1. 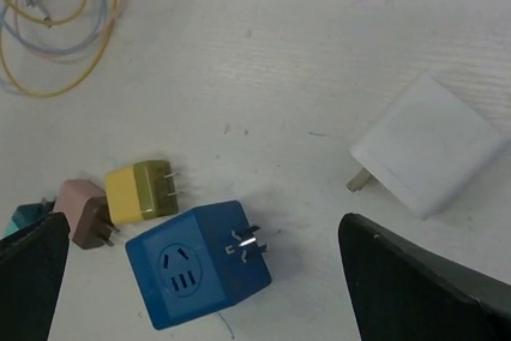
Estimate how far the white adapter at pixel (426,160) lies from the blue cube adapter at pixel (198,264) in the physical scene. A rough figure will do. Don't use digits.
Thirteen centimetres
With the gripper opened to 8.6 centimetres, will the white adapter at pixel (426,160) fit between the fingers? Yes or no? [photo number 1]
Yes
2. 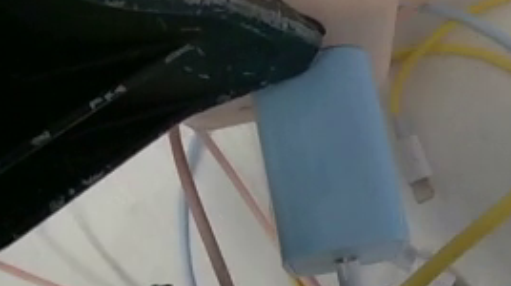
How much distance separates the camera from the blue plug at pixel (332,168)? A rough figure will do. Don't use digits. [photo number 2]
Fifteen centimetres
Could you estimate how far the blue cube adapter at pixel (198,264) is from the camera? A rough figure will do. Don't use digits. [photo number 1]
Twenty-seven centimetres
